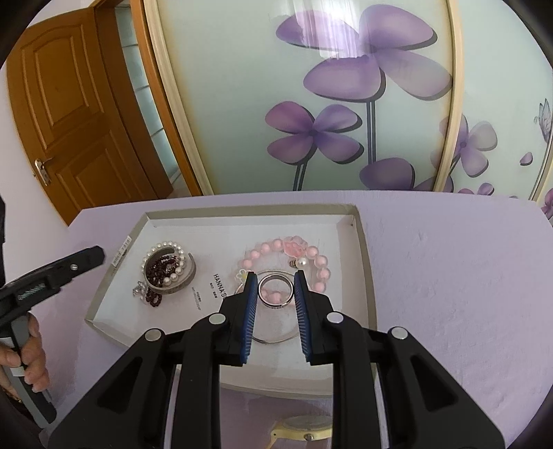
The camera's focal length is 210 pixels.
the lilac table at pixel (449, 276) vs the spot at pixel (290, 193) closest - the lilac table at pixel (449, 276)
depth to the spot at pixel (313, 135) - 56 cm
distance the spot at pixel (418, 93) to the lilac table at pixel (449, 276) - 51 cm
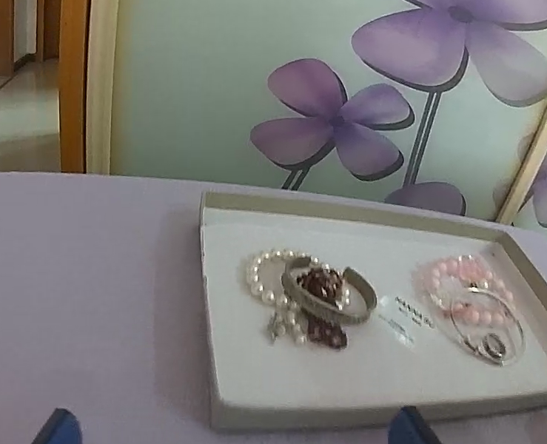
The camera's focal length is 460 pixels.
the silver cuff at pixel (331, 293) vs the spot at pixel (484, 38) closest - the silver cuff at pixel (331, 293)
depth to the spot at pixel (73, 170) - 70 cm
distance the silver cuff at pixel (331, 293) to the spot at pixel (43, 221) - 22 cm
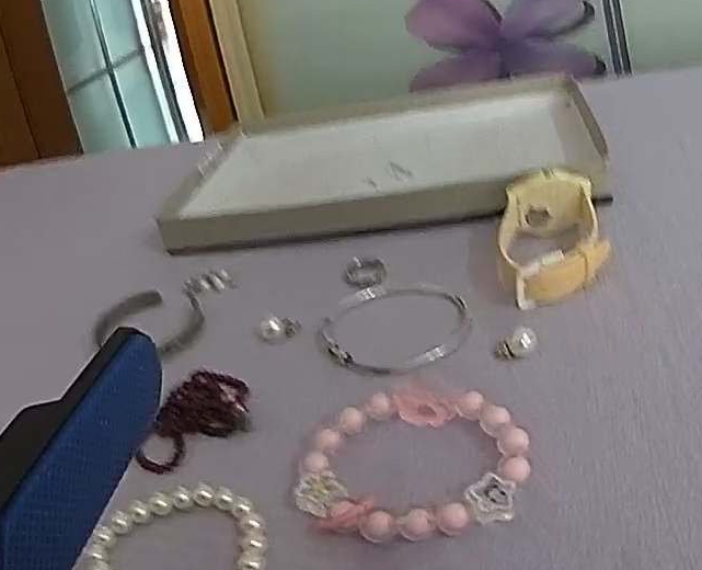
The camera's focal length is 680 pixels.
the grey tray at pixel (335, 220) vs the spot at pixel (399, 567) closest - the spot at pixel (399, 567)
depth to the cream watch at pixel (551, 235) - 37 cm
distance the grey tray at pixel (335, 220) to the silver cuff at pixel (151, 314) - 13 cm
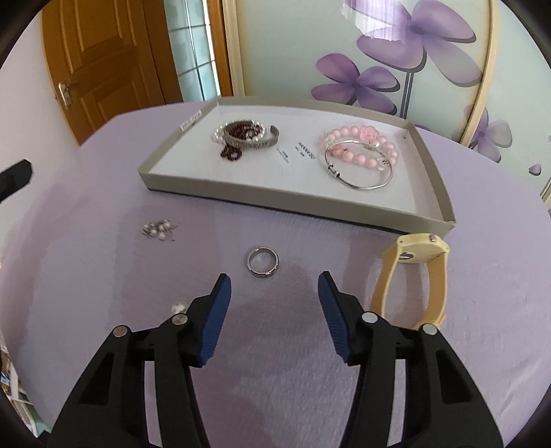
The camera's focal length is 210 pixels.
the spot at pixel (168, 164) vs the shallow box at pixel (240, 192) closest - the shallow box at pixel (240, 192)
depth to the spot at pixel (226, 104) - 29 cm
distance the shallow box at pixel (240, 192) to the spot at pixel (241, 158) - 7 cm
